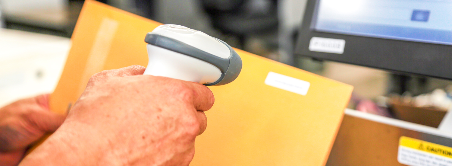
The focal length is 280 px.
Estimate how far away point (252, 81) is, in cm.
40.7
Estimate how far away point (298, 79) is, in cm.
39.3
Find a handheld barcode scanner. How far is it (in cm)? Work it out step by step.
Position in the image: (190, 56)
Edge pixels: (144, 40), (240, 68)
Size in the image = sqrt((240 - 144)**2 + (68 - 40)**2) = 100 px
True size ~ 10.5 cm
Depth = focal length * true size / size in the image = 280 * 10.5 / 100 = 29.4 cm
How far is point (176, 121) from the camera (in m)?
0.26
